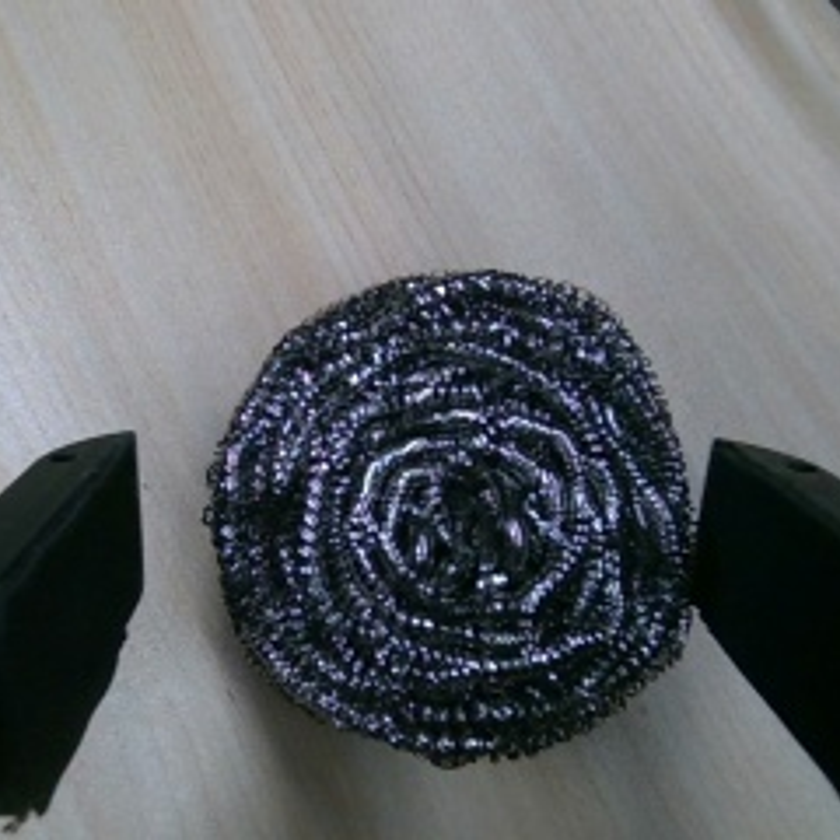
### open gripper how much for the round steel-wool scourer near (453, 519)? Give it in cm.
5.4 cm.

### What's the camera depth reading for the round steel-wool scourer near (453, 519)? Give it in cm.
8.5 cm.

